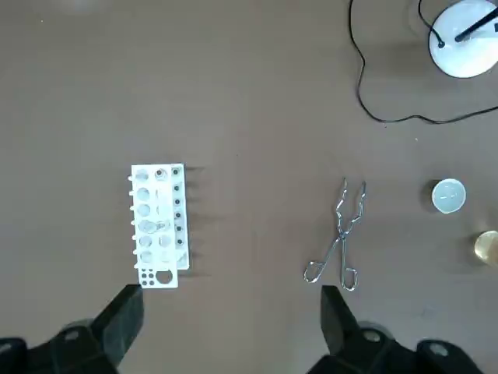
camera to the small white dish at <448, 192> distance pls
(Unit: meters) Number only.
0.588
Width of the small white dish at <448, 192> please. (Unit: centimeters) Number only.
6.6
